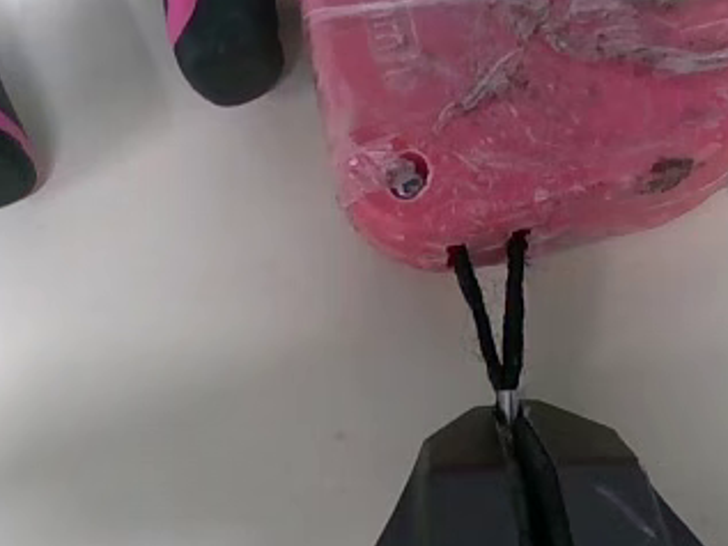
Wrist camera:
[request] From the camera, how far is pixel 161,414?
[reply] ~10.3cm
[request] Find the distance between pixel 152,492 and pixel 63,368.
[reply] ~1.9cm
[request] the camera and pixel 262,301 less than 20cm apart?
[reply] Yes
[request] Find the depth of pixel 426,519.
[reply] ~6.9cm
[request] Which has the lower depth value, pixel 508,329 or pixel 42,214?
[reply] Pixel 508,329
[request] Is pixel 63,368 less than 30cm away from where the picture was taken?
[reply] Yes
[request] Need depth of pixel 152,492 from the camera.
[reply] ~10.0cm
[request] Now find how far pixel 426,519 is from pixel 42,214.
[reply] ~6.9cm
